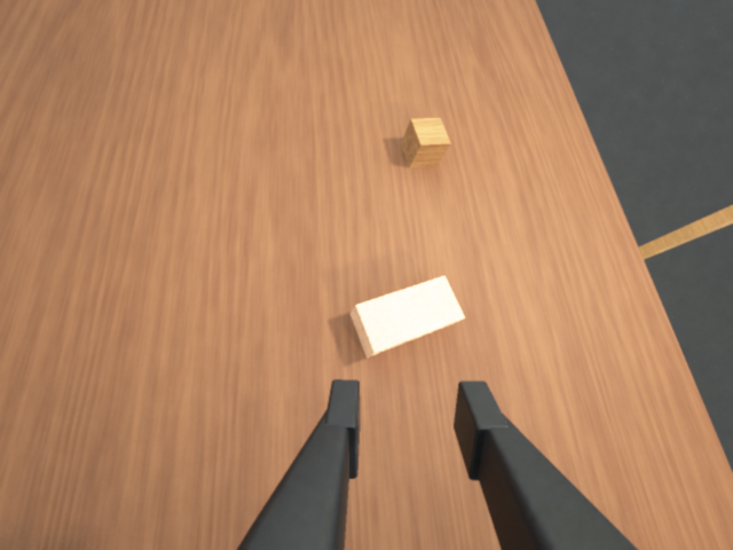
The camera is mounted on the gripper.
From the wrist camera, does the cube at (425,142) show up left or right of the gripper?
Right.
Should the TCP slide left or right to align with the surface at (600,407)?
Right.
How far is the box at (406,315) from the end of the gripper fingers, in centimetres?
18.1cm.
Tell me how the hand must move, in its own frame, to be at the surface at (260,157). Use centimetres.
Left 12.4cm, up 6.5cm and forward 27.8cm.
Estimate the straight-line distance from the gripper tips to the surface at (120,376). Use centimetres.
24.5cm.
